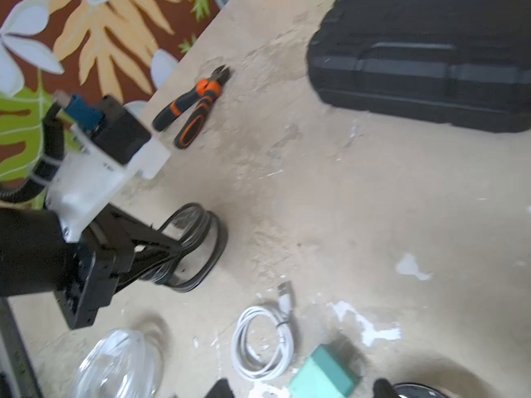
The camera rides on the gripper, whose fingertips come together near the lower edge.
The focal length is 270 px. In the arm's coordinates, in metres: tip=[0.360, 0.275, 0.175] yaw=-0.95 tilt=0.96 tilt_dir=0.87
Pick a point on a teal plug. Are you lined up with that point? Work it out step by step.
Teal plug: pixel (323, 386)
Spot straight below the gripper: (364, 389)
Error right in the picture ≈ -0.029 m
Error up in the picture ≈ 0.001 m
Picture right, in the arm's axes = (cos(yaw), sin(yaw)) = (cos(-0.95), sin(-0.95)) = (0.582, -0.813)
Picture up, in the arm's axes = (-sin(yaw), cos(yaw)) = (0.813, 0.582)
Move = error right × picture right + error up × picture up = -0.029 × (0.582, -0.813) + 0.001 × (0.813, 0.582) = (-0.016, 0.024) m
Target = tip + move = (0.360, 0.275) + (-0.016, 0.024) = (0.344, 0.299) m
Distance to move = √((-0.016)² + 0.024²) = 0.029 m
Lined up (within 0.02 m)? 0.029 ≥ 0.02, so no
